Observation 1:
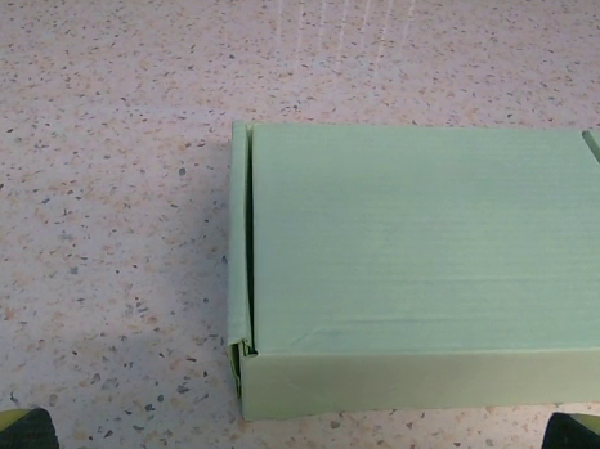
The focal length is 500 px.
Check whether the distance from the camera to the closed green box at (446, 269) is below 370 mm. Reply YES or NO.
YES.
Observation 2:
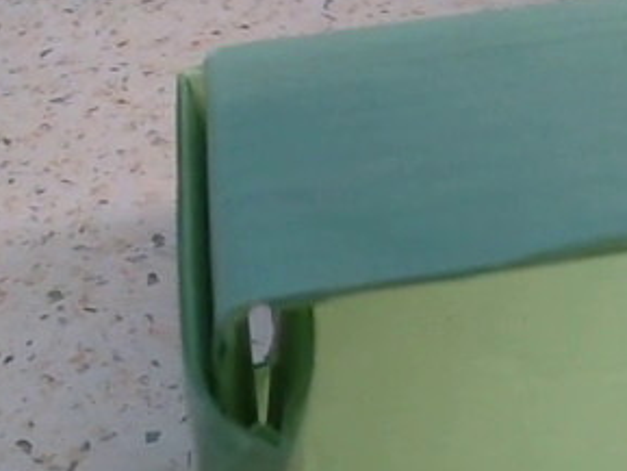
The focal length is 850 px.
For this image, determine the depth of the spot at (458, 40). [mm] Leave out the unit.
67
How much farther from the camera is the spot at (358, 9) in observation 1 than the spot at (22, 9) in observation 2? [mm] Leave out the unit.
94
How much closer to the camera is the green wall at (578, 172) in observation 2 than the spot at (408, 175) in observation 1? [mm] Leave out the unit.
135
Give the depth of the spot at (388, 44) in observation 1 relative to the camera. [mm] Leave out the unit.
334
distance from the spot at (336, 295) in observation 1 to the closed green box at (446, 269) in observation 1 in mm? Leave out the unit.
38
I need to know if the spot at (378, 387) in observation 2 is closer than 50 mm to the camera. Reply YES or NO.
NO.
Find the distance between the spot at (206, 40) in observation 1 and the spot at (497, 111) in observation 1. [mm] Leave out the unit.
182
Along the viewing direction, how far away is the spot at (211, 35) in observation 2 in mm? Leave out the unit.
252
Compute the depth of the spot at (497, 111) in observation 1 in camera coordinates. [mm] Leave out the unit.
293
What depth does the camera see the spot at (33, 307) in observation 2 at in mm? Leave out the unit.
184
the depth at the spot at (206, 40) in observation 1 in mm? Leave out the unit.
322
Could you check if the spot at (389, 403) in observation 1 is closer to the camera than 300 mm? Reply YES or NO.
YES.
